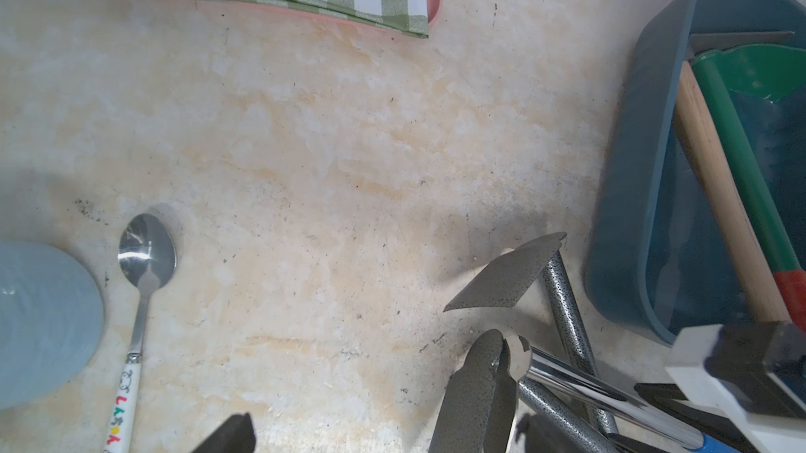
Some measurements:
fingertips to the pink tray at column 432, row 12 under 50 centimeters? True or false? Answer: true
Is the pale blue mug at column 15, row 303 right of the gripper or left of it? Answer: The pale blue mug at column 15, row 303? left.
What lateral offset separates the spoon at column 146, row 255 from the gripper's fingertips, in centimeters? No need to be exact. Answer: 16 centimeters left, more or less.
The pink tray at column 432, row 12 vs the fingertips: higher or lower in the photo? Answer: In the photo, the pink tray at column 432, row 12 appears higher than the fingertips.
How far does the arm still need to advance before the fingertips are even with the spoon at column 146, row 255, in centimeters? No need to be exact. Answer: Close to 13 centimeters.
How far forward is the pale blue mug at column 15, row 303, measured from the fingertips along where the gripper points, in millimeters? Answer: Approximately 70 millimeters.
